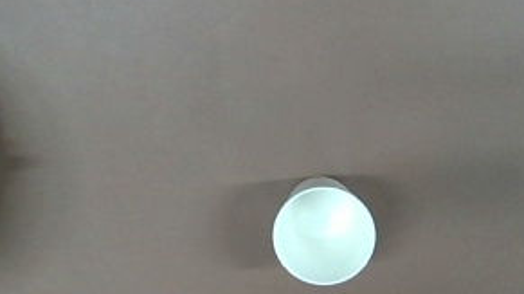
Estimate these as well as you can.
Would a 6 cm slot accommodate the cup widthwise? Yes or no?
No
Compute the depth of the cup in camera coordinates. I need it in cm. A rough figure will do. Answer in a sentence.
The image puts the cup at a depth of 52 cm.
